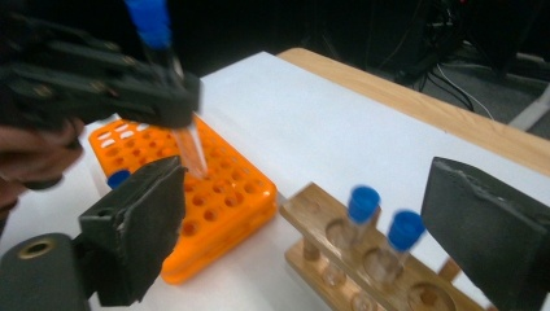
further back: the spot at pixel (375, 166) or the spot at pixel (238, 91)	The spot at pixel (238, 91)
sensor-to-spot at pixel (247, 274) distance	0.258 meters
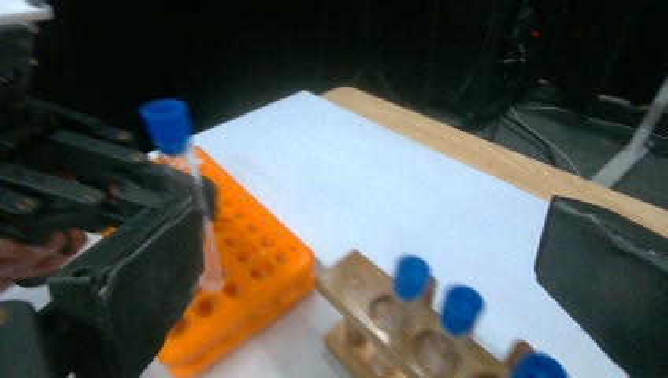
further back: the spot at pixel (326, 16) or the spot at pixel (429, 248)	The spot at pixel (326, 16)
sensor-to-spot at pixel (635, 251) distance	0.061 meters
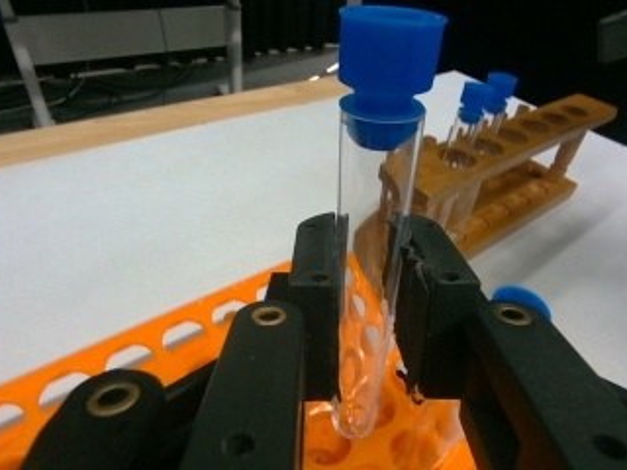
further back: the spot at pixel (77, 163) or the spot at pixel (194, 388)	The spot at pixel (77, 163)
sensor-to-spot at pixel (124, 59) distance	2.053 meters
